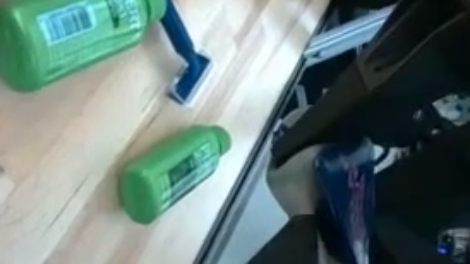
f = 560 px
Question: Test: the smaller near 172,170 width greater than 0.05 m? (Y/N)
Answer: N

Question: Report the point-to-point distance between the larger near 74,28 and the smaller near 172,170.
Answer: 0.120 m

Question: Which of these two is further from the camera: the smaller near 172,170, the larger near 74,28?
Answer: The smaller

